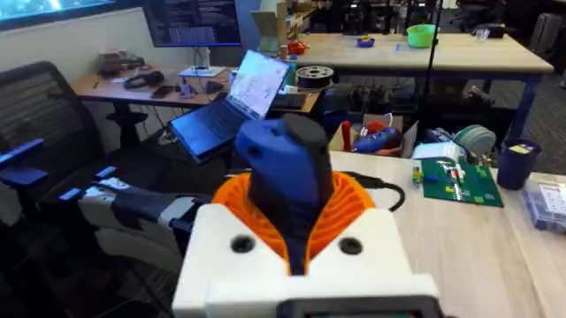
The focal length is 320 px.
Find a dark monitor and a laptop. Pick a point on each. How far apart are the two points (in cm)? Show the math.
Dark monitor: at (187, 22), depth ≈ 183.2 cm
Laptop: at (205, 129), depth ≈ 110.1 cm
Offset across the image ≈ 72.2 cm
Depth offset = 183.2 − 110.1 = 73.1 cm
Straight-line distance = √(offset across the image² + depth offset²) = √(72.2² + 73.1²) = 102.7 cm
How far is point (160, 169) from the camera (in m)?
1.745
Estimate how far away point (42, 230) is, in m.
1.959
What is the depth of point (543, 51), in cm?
377.1
